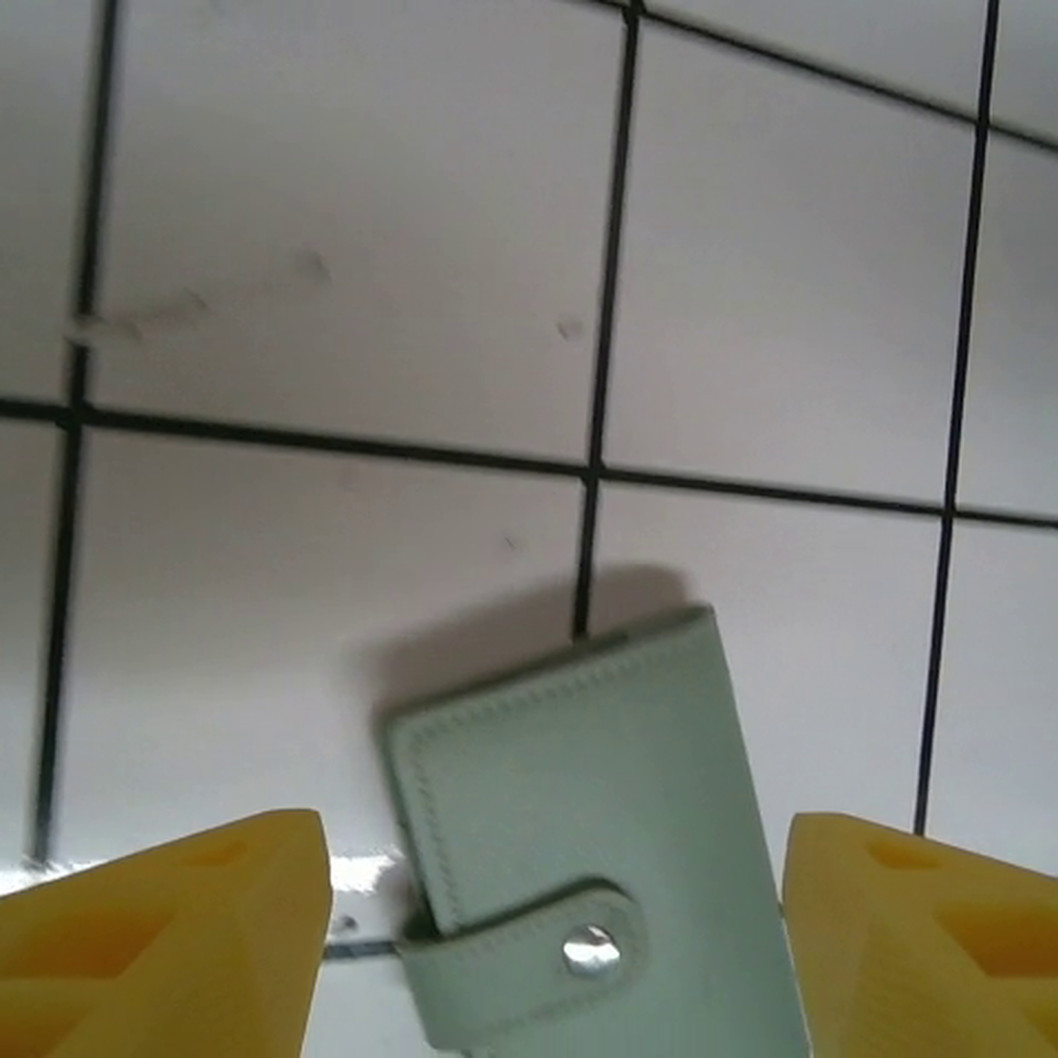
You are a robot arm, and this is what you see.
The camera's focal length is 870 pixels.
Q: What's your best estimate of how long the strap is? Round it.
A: 5cm.
